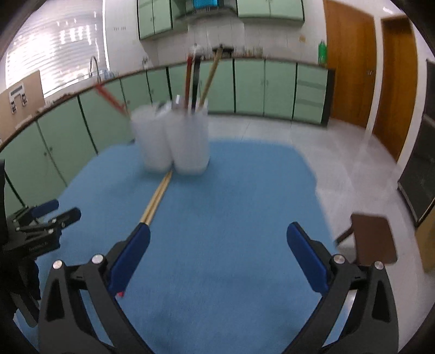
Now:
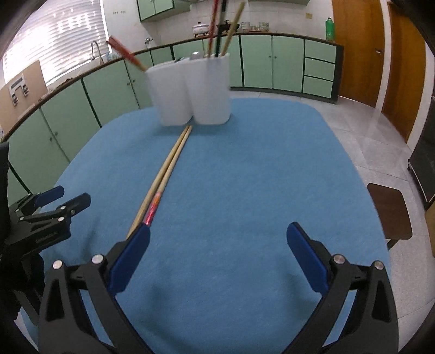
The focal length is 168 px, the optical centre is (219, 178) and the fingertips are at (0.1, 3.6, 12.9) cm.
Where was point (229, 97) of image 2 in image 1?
[207, 144]
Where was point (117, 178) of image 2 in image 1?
[104, 218]
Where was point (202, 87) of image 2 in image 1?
[181, 139]
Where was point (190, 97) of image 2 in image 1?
[170, 146]
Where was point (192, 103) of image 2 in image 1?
[173, 151]
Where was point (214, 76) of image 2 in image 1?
[191, 129]
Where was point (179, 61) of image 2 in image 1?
[161, 111]
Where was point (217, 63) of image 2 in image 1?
[193, 119]
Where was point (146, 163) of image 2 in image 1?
[130, 208]
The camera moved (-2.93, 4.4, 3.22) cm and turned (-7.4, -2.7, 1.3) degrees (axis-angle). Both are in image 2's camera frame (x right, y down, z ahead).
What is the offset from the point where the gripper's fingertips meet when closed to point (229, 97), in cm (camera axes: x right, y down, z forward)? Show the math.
Same point in image 1: (207, 144)
Lens distortion: too large to triangulate
Depth by eye ~ 26.8 cm
Right of the camera ~ 1.7 cm
Down from the camera ~ -14.1 cm
Offset = (right, down, depth) - fingertips = (1.7, -14.1, 26.8) - (0.1, 3.6, 12.9) = (1.6, -17.7, 13.9) cm
Would the fingertips close on that exact spot? no
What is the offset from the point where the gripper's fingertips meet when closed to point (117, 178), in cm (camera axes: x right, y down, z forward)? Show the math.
Same point in image 1: (104, 218)
Lens distortion: too large to triangulate
Depth by eye ~ 22.2 cm
Right of the camera ~ -15.6 cm
Down from the camera ~ 0.0 cm
Offset = (right, down, depth) - fingertips = (-15.6, 0.0, 22.2) - (0.1, 3.6, 12.9) = (-15.7, -3.6, 9.3) cm
Would the fingertips close on that exact spot? no
